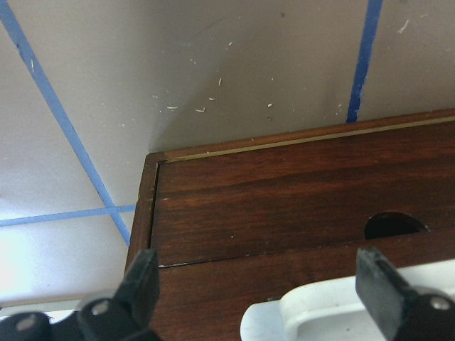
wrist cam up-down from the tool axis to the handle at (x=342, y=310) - Down: 34 mm.
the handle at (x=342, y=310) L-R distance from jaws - Right: 44 mm.
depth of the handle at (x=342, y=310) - 169 mm.
